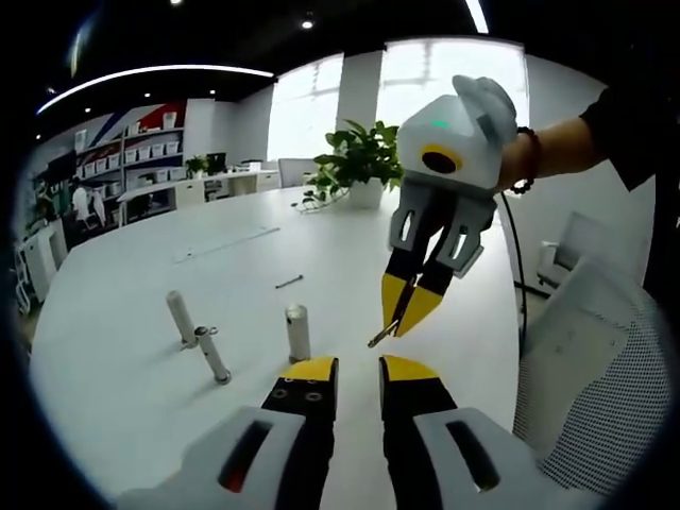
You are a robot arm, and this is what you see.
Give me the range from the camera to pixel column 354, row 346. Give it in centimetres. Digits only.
23.3
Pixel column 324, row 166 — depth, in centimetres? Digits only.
78.6
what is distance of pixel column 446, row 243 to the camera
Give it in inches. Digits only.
6.2
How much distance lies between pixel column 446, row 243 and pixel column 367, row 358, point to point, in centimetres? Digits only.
14.1
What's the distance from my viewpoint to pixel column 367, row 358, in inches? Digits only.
8.6
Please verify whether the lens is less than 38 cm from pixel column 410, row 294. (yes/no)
Yes.
